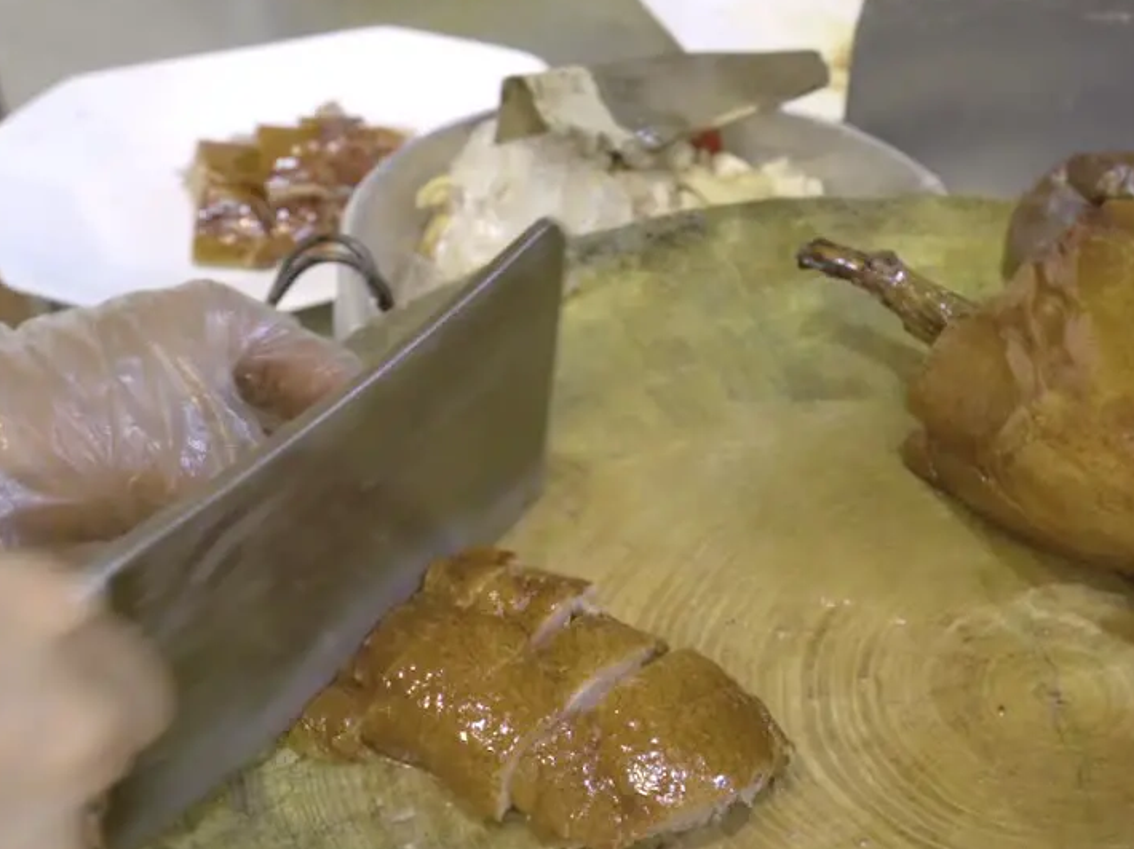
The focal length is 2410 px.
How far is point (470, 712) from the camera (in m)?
0.686
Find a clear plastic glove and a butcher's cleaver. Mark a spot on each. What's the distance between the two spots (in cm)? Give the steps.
Clear plastic glove: at (123, 406), depth ≈ 77.2 cm
Butcher's cleaver: at (337, 522), depth ≈ 69.6 cm
Offset in the image plane ≈ 8.6 cm
Depth offset = 77.2 - 69.6 = 7.6 cm
Straight-line distance = sqrt(offset in the image plane^2 + depth offset^2) = sqrt(8.6^2 + 7.6^2) = 11.5 cm
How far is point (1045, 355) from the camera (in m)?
0.750
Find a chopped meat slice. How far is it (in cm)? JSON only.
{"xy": [548, 710], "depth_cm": 68.3}
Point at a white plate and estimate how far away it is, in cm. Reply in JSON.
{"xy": [146, 134], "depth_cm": 112.1}
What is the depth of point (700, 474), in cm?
78.6
